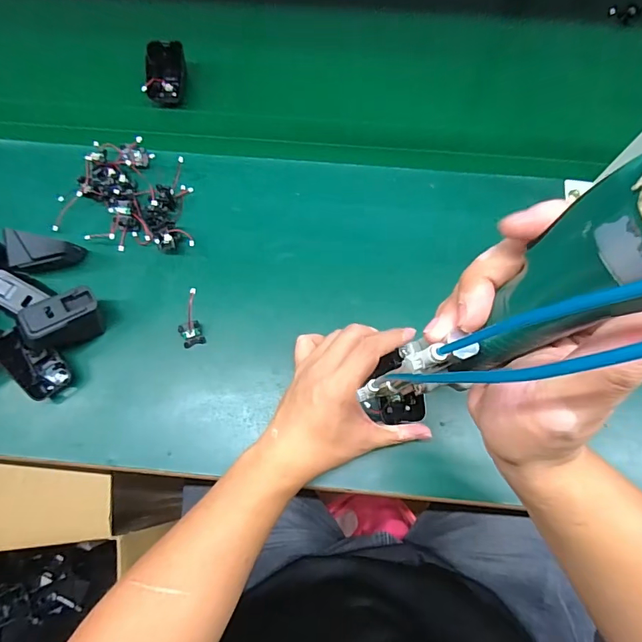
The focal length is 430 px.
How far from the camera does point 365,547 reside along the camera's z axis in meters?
0.522

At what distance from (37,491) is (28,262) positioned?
0.387 m

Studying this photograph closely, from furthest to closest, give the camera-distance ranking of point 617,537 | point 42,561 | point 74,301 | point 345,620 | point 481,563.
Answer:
point 42,561 > point 481,563 > point 74,301 > point 345,620 > point 617,537

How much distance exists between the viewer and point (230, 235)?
0.460 meters

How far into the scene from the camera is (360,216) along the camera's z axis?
46.5 cm

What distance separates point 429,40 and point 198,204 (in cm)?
52.9

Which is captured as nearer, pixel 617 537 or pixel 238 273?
pixel 617 537

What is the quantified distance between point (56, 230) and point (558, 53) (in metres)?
0.703

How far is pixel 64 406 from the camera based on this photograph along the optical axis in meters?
0.422

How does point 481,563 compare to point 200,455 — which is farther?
point 481,563

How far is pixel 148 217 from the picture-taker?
1.504 ft

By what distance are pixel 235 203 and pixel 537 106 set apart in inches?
20.05

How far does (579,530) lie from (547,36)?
2.235 ft

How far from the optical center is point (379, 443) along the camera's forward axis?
0.379 m

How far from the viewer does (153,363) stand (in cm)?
43.0

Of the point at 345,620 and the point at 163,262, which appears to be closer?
the point at 345,620

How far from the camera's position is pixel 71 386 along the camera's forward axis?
0.429m

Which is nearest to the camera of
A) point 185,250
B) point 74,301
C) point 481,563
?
point 74,301

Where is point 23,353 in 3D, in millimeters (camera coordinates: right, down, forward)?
(-283, 31, 414)

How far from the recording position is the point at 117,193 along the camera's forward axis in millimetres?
460

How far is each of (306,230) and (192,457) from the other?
253mm

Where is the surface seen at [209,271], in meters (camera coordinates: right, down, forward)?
(-0.116, -0.052, 0.451)

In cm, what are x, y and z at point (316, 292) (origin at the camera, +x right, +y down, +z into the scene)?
(-0.5, -2.9, 45.1)
